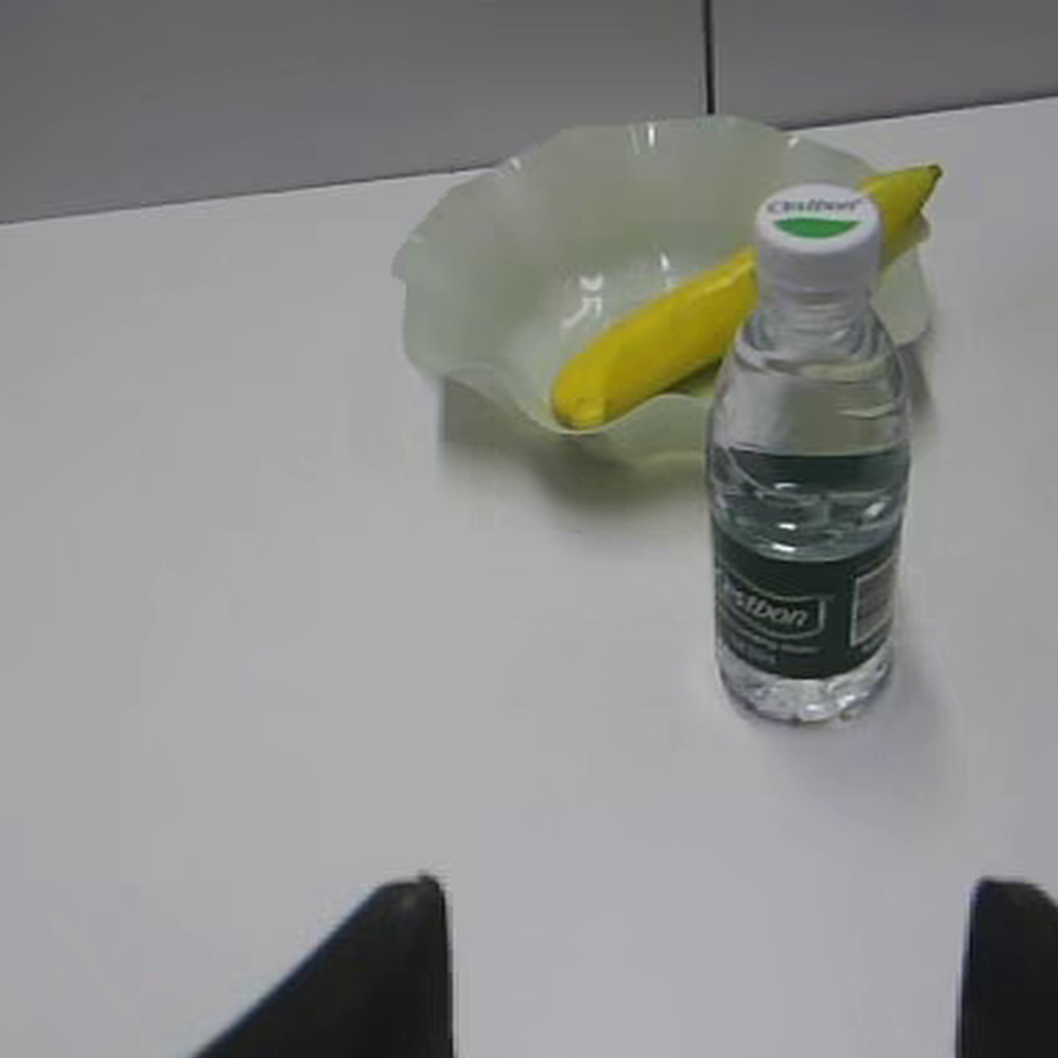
Would panning the wrist camera slightly right bring the bottle at 810,426 nearer the image centre?
Answer:
yes
A robot ignoring depth compares the image sizes of the bottle at 810,426 and the banana. Would it overestimate or underestimate the true size of the bottle at 810,426 relative to the banana?
Answer:
overestimate
If the banana gets picked up only if it is not closer to the camera than the bottle at 810,426, does the banana get picked up?
Answer:
yes
